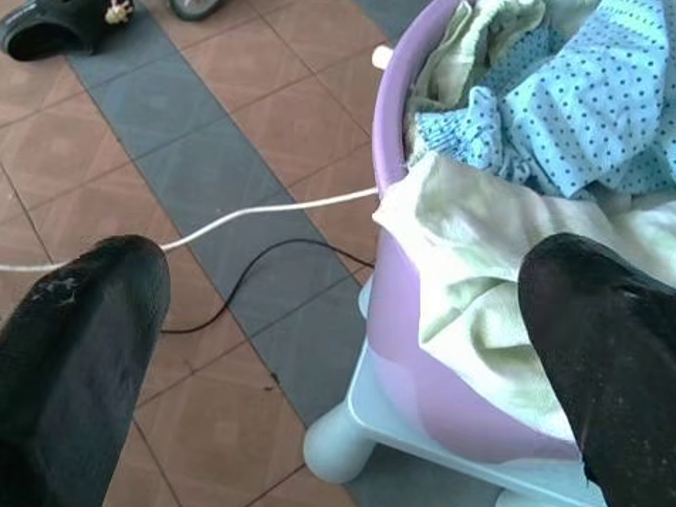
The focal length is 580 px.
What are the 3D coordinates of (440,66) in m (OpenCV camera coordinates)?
(0.063, -0.116, 0.353)

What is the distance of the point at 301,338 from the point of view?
883 mm

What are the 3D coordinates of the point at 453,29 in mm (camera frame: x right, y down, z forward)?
(71, -139, 354)

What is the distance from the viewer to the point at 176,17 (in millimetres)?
1119

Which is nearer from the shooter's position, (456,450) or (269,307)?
(456,450)

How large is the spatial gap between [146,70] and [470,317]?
101.7 cm

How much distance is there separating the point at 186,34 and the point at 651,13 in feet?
3.246

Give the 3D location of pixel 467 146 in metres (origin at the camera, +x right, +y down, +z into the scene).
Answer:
(0.063, -0.052, 0.280)

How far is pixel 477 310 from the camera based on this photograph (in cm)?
21.7

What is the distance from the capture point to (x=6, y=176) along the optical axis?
957 mm

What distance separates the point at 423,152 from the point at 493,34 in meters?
0.117

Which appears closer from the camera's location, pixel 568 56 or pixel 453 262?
pixel 453 262

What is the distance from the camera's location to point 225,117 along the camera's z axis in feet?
3.405

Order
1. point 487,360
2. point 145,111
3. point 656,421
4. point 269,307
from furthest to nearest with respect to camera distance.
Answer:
point 145,111, point 269,307, point 487,360, point 656,421

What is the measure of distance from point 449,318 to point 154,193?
2.736 ft

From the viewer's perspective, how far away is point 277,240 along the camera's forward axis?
3.098 ft

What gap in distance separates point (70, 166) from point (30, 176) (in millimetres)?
68

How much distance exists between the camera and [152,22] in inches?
43.82

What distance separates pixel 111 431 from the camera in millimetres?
77

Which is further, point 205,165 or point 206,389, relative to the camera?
point 205,165

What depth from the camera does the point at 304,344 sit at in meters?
0.879

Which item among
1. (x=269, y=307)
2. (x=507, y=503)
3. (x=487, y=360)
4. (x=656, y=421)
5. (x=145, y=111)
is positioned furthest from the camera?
(x=145, y=111)

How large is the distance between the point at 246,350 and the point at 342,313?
16.0 centimetres
